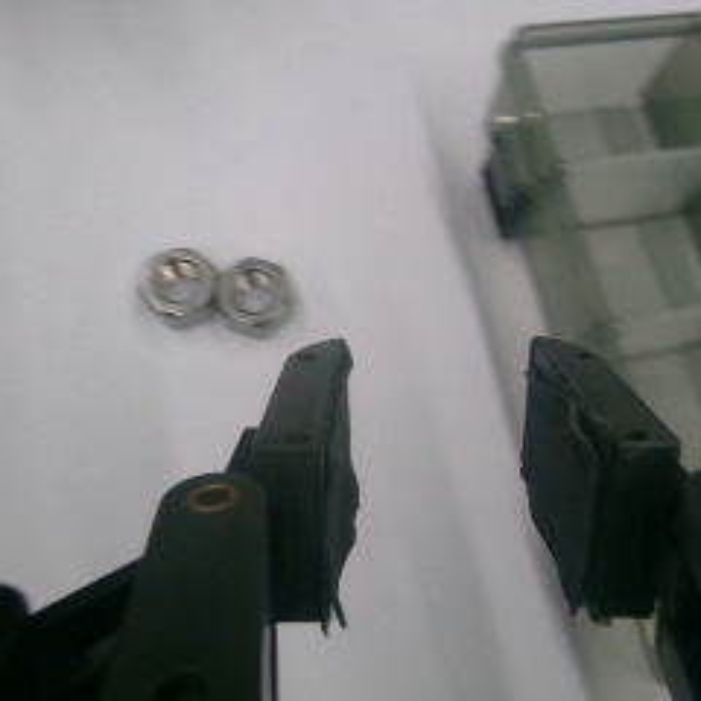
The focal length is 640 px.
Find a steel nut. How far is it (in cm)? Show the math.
Position in the image: (255, 287)
Endpoints: (228, 322), (282, 268)
Size in pixels = sqrt((282 - 228)^2 + (322 - 268)^2) = 76 px
True size: about 2.3 cm
Depth = focal length * true size / size in pixels = 640 * 2.3 / 76 = 19.4 cm
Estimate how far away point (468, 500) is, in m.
0.19
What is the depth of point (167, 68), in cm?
22.3
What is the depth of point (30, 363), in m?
0.19
